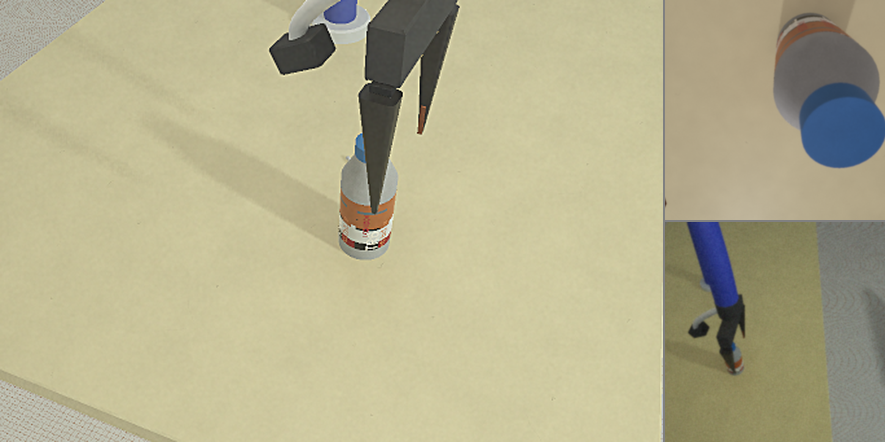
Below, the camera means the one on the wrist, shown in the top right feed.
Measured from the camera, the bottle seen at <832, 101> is 0.082 m away.
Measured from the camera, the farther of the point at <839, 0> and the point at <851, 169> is the point at <851, 169>.
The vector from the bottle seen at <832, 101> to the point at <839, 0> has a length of 0.135 m.
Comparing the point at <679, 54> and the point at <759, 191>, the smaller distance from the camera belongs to the point at <679, 54>.
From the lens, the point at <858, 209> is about 0.291 m away.
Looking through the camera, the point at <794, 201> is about 0.286 m away.
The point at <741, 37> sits 0.201 m from the camera.
